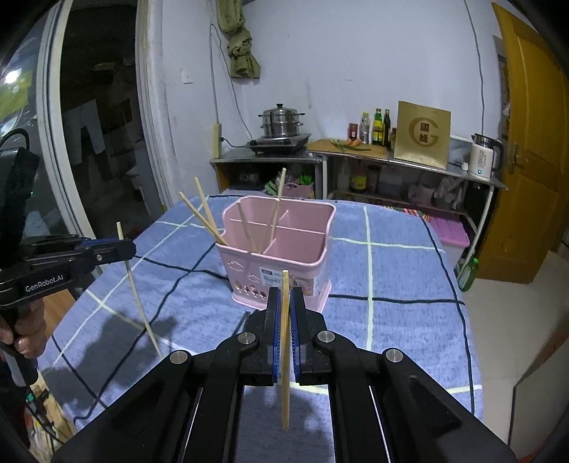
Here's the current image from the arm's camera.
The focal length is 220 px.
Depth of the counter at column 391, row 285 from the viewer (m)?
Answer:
Somewhere near 0.333 meters.
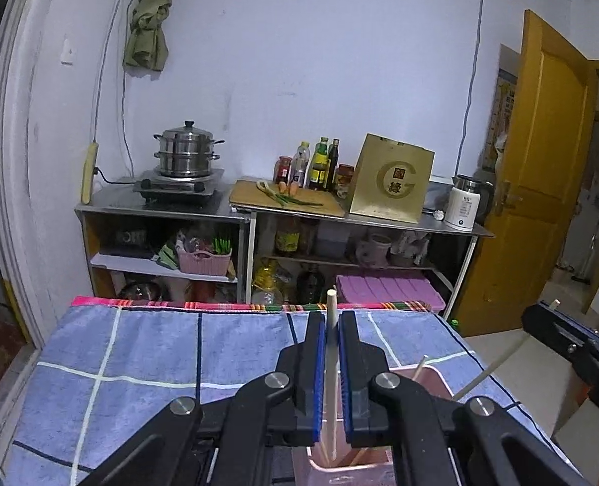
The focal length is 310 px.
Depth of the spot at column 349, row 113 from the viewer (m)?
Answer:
Somewhere near 1.437 meters.
